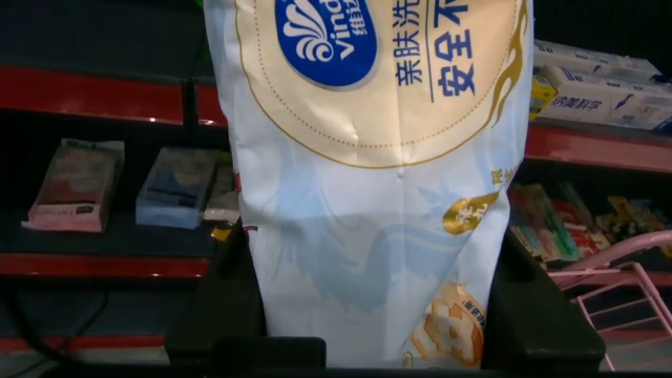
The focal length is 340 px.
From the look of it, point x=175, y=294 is 37.7 inches from the camera.
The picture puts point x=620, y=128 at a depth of 17.7 inches.
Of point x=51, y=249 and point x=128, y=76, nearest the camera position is point x=128, y=76.
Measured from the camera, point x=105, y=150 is 27.6 inches away.
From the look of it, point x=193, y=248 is 26.3 inches from the camera.
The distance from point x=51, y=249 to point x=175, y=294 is 15.2 inches.
